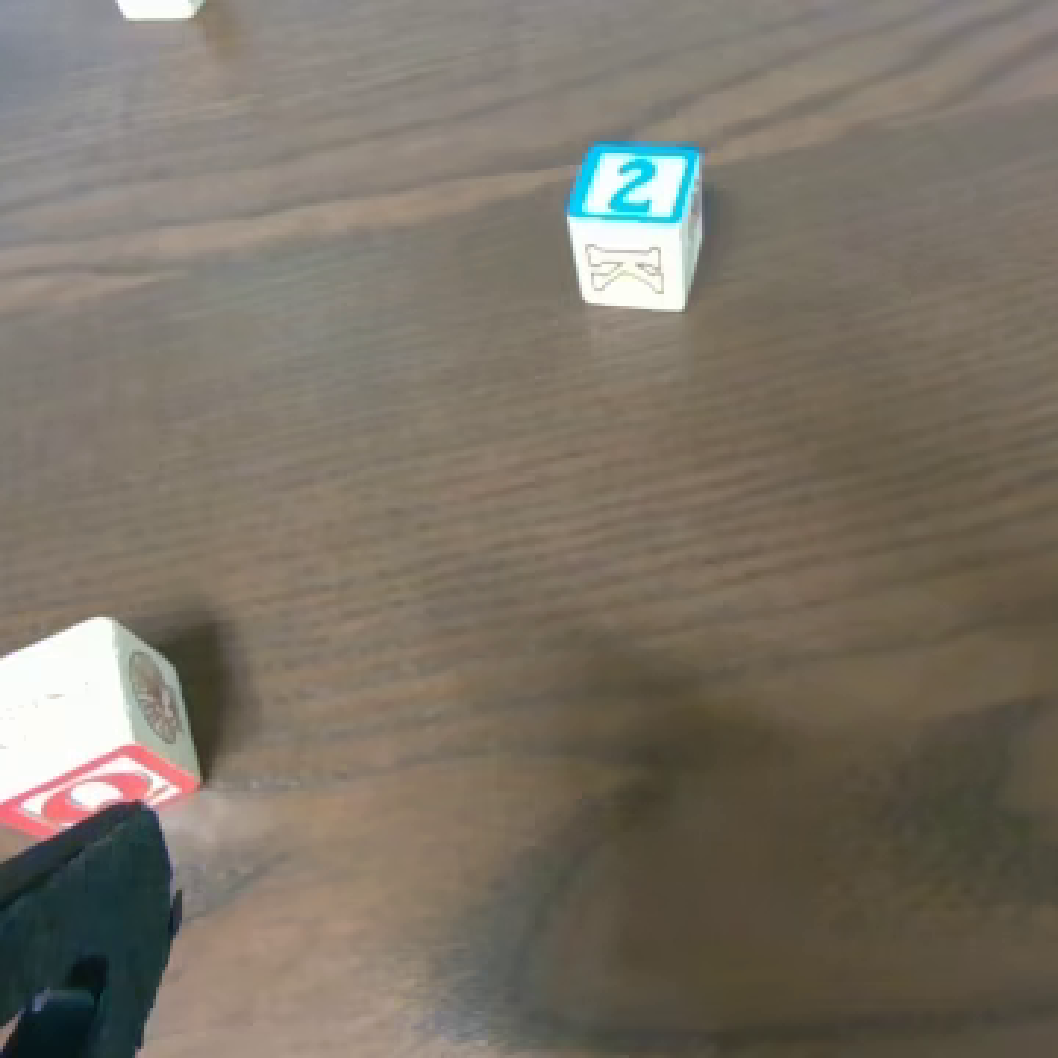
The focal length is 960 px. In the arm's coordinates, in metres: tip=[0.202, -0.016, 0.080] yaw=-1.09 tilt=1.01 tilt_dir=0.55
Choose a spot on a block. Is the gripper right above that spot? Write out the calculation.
Block: pixel (633, 210)
Where the gripper would land: (679, 994)
Offset right in the image ≈ -0.005 m
Offset up in the image ≈ 0.170 m
Image right, in the arm's axes = (cos(yaw), sin(yaw)) = (cos(-1.09), sin(-1.09)) = (0.462, -0.887)
Image up, in the arm's axes = (-sin(yaw), cos(yaw)) = (0.887, 0.462)
Move = offset right * image right + offset up * image up = -0.005 * (0.462, -0.887) + 0.170 * (0.887, 0.462) = (0.148, 0.083) m
New position = tip + move = (0.202, -0.016) + (0.148, 0.083) = (0.350, 0.067) m
Length of the move = sqrt(0.148^2 + 0.083^2) = 0.170 m
Lined up (within 0.02 m)? 0.170 >= 0.02, so no
